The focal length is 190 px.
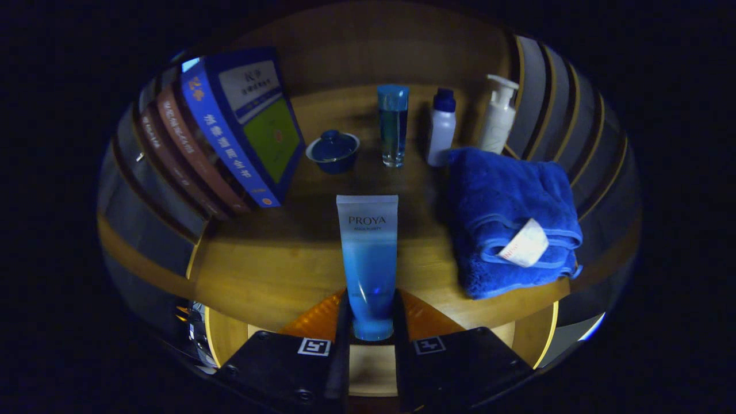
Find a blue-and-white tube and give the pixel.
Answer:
(368, 259)

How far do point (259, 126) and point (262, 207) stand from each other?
141 mm

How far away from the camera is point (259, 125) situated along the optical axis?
189 mm

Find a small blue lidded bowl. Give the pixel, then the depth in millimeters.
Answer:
(332, 150), 250 millimeters

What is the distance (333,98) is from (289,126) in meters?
0.100

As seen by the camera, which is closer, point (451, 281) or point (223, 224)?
point (451, 281)

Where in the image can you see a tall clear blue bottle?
(393, 125)

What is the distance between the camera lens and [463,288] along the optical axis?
17.0cm

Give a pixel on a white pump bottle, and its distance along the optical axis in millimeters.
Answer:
(498, 118), 188 millimeters

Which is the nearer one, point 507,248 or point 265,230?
point 507,248

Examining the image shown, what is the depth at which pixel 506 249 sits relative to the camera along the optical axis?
0.128 m

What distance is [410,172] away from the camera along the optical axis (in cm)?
27.1

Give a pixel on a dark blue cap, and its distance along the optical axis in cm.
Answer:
(444,102), 18.4 cm

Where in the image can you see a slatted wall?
(580, 126)

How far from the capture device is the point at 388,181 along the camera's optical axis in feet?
0.867

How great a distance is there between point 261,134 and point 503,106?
0.336 m

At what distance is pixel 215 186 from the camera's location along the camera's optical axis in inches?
7.80

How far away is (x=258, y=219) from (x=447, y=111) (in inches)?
12.40

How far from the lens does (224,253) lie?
0.705 feet

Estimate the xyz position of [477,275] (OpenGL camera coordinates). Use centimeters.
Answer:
(9.6, -6.4, -14.5)

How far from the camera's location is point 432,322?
8.6 cm

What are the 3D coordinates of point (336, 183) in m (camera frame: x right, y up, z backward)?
(-0.053, 0.052, -0.270)

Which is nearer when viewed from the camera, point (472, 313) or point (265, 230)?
point (472, 313)
